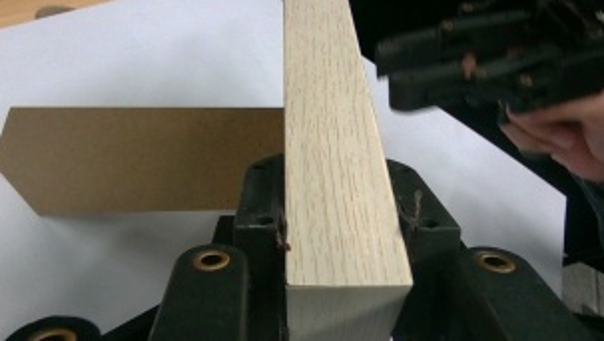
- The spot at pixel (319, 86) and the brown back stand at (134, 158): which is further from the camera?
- the brown back stand at (134, 158)
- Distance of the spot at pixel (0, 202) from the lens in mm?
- around 238 millimeters
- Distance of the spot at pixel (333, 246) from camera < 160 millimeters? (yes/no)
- yes
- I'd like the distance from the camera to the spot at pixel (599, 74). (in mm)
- around 230 millimeters
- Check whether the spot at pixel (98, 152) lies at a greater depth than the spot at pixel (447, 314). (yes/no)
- yes
